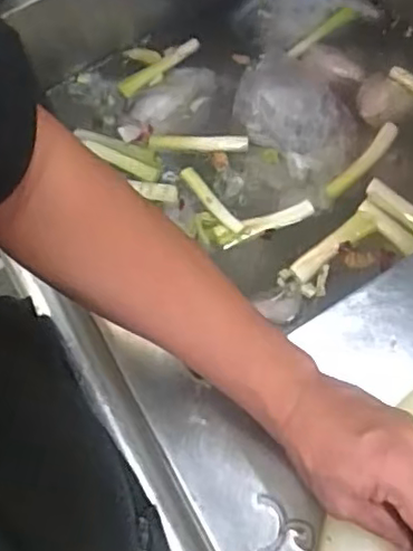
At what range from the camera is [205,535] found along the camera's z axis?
0.564 meters

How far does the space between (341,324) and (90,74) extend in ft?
1.700

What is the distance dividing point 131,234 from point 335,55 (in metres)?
0.584

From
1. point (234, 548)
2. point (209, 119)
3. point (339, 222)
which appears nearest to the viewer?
point (234, 548)

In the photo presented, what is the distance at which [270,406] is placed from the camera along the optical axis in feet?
1.447

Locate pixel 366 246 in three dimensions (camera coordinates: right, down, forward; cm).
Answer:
(19.2, -3.6, 78.5)

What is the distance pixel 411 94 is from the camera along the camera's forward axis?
32.95 inches

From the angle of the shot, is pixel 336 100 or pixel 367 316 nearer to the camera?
pixel 367 316

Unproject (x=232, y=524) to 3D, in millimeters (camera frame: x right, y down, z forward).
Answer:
(23, 196, 570)

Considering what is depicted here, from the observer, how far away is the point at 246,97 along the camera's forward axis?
0.859m

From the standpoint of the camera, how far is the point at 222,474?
0.583m

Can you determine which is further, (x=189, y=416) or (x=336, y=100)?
(x=336, y=100)

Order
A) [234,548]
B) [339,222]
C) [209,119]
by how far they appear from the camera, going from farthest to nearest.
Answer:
1. [209,119]
2. [339,222]
3. [234,548]

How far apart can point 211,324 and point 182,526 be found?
0.207 m

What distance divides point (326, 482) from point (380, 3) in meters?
0.723

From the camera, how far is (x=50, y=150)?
37.9cm

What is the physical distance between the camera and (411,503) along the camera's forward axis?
410mm

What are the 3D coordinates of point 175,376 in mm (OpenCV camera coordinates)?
(-26, 86, 616)

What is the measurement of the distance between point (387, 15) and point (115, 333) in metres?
0.607

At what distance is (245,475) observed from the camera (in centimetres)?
58.0

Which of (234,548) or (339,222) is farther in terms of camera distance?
(339,222)

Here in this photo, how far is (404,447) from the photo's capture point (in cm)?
41.4

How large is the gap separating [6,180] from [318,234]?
49.0 centimetres
